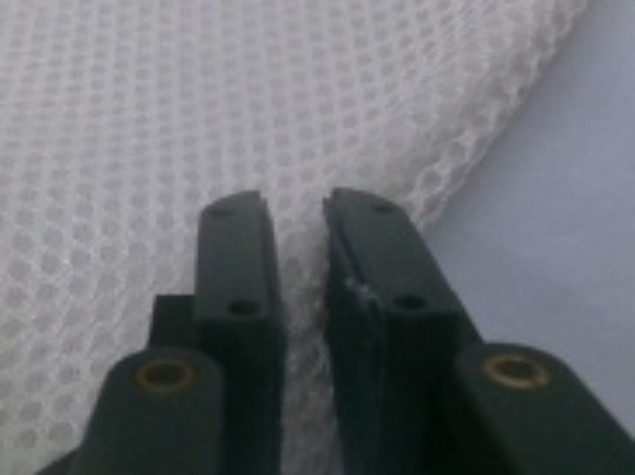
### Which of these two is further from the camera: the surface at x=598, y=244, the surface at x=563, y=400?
The surface at x=598, y=244.

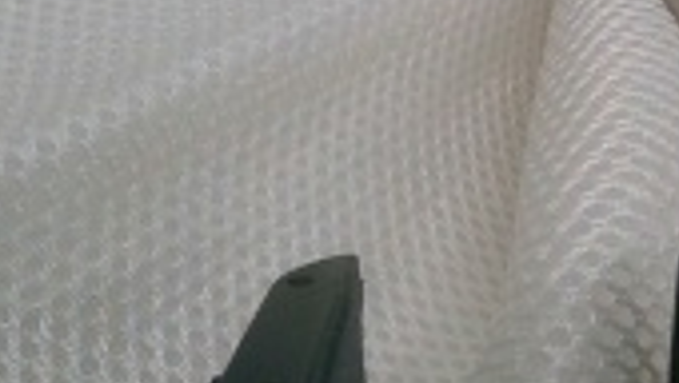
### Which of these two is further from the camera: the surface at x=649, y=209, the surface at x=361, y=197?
The surface at x=361, y=197.

